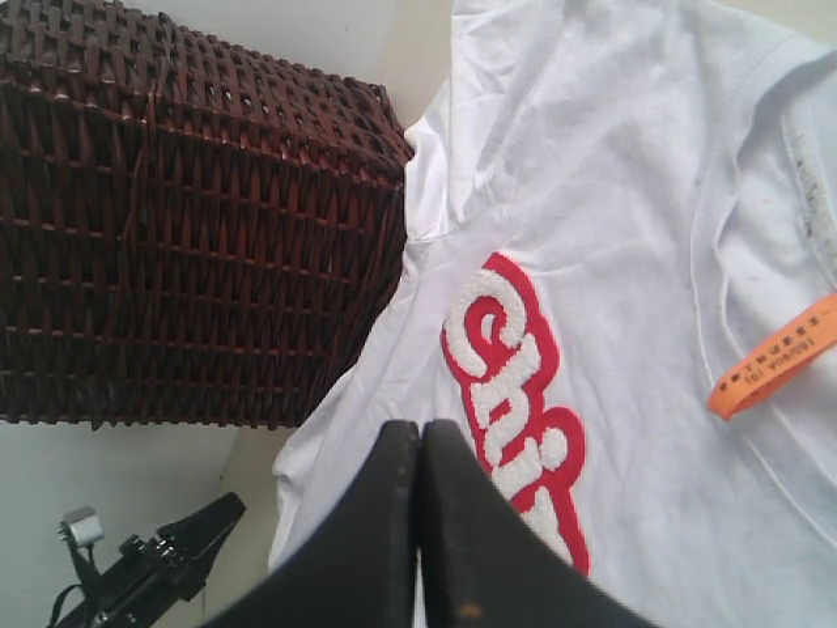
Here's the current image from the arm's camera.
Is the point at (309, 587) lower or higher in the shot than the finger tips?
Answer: In the shot, the point at (309, 587) appears lower than the finger tips.
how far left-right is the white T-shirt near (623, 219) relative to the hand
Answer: For the white T-shirt near (623, 219): 9.5 centimetres to the right.
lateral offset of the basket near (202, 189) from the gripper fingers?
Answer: From here, 14.0 centimetres to the left.
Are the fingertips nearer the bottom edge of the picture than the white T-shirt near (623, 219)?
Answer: Yes.
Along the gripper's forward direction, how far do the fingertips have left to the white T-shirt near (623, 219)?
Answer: 18.5 centimetres or so.
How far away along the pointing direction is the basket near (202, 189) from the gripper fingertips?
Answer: About 32.7 centimetres.
